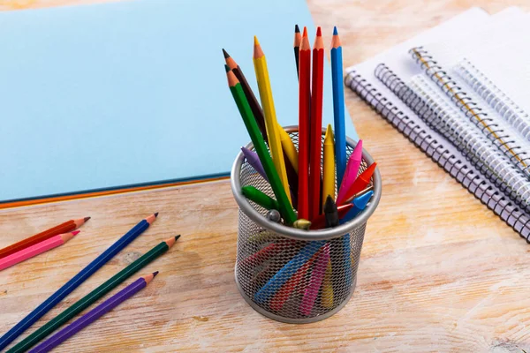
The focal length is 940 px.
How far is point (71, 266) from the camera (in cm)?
64.4
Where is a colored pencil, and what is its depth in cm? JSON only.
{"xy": [305, 126], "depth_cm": 56.7}
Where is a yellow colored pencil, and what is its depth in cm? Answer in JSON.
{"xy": [270, 116], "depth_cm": 55.6}
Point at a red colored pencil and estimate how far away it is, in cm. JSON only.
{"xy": [316, 124], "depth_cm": 56.7}
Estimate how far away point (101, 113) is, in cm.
75.6
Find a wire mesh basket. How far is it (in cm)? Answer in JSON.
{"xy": [296, 253], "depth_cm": 57.6}
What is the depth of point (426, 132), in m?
0.74
